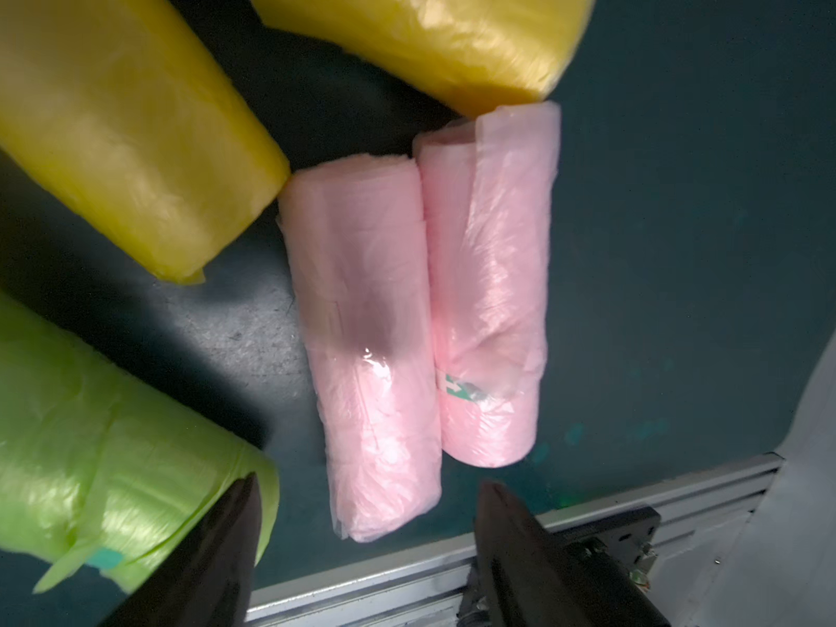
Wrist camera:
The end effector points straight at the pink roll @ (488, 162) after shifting 3.5 centimetres right and 7.6 centimetres up.
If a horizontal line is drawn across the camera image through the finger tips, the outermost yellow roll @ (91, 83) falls above it.
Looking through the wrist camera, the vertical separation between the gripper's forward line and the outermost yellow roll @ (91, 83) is 9.3 centimetres up.
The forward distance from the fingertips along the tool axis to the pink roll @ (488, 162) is 5.1 centimetres.
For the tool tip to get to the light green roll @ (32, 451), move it 9.0 centimetres left, 1.3 centimetres up and 0.4 centimetres forward.
